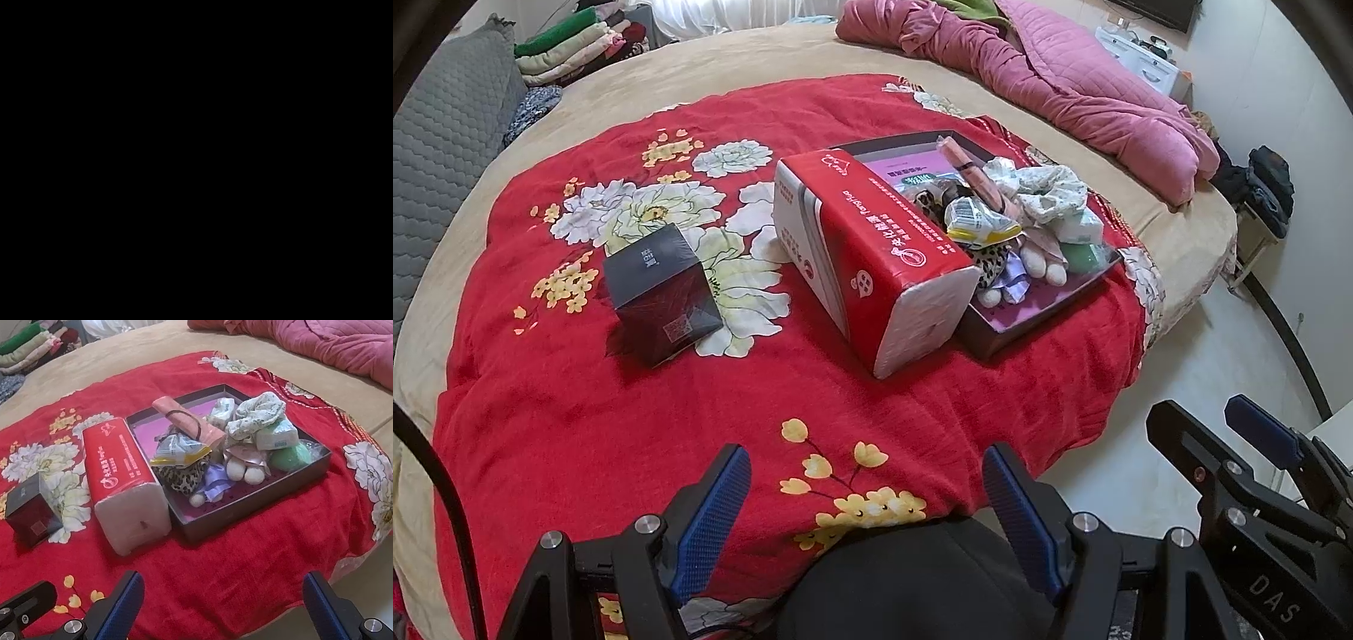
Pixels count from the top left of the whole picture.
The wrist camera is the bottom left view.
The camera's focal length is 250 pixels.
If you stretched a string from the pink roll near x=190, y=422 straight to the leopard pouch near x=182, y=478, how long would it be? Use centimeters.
6.8 cm.
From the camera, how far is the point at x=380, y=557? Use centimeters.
66.4 cm.
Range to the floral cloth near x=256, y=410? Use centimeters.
31.5 cm.
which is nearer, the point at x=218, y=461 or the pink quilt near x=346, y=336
The point at x=218, y=461.
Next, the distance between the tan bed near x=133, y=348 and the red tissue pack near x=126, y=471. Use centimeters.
111.2 cm.
